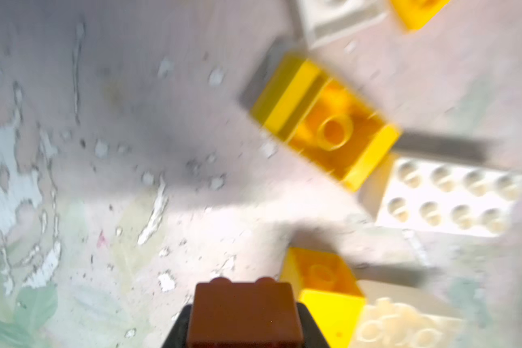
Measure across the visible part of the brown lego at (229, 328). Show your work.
Physical span ~ 3.1 cm
Edges: (188, 328), (301, 328)
Span in the image = 301 - 188 = 113 px
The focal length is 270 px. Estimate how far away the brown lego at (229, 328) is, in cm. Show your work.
Distance = focal length * physical span / span in the image = 270 * 3.1 / 113 = 7.4 cm
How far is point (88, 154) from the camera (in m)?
0.130
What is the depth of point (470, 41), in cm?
12.6
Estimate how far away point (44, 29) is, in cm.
11.4
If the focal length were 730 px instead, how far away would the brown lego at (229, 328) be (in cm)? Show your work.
Distance = focal length * physical span / span in the image = 730 * 3.1 / 113 = 20.0 cm
